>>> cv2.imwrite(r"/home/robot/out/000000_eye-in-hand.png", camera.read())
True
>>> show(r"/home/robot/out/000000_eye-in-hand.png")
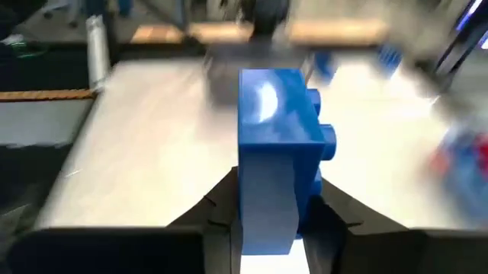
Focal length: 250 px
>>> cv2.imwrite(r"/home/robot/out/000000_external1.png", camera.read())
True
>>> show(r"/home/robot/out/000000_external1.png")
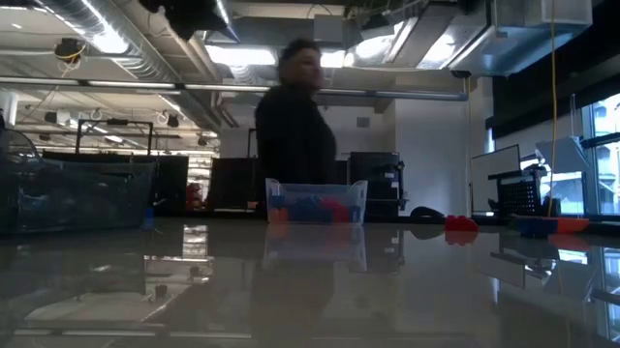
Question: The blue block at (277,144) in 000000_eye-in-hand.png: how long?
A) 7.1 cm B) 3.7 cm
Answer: A

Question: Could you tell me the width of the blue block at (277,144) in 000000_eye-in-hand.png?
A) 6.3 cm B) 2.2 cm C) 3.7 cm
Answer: B

